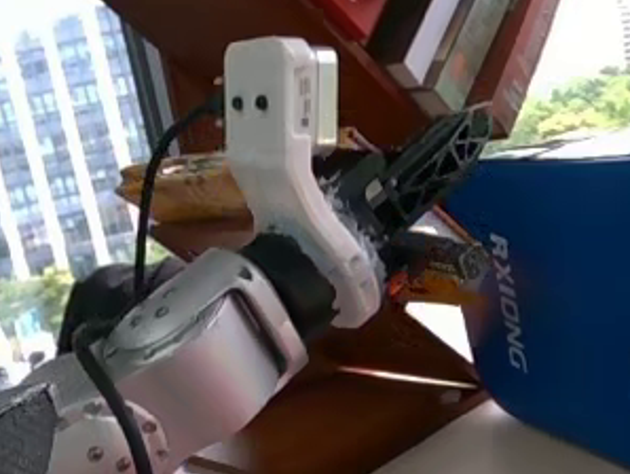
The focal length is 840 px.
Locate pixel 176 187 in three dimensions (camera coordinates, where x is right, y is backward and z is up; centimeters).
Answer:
(-8.5, -51.4, 3.0)

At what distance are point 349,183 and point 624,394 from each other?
0.167m

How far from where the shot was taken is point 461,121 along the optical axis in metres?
0.417

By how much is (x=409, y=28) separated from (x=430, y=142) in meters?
0.137

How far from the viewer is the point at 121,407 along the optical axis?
0.275 metres

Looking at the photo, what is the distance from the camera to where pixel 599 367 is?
41.2cm

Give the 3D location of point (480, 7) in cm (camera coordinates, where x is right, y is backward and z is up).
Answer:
(10.4, -54.4, 14.3)

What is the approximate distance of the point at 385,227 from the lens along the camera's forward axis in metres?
0.379

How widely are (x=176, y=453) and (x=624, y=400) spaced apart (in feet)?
0.722

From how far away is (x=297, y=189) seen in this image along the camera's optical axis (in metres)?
0.329

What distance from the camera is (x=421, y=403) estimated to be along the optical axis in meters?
0.531

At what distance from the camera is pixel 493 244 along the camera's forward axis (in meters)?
0.477

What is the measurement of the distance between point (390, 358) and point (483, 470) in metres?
0.174

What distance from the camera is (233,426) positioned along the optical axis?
0.307 m

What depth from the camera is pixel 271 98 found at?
0.320 m

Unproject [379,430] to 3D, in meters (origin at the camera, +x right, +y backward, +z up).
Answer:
(0.039, -0.506, -0.119)

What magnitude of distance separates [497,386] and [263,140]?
0.248 meters
